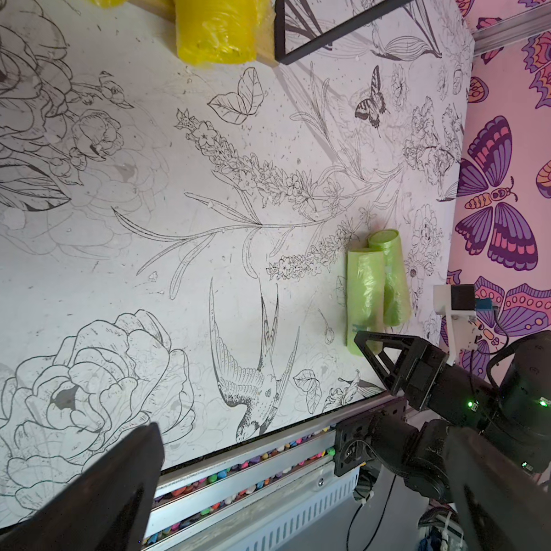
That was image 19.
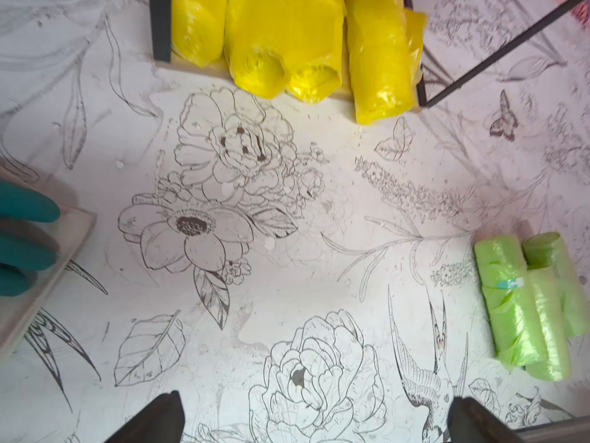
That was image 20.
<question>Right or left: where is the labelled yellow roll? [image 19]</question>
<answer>Right</answer>
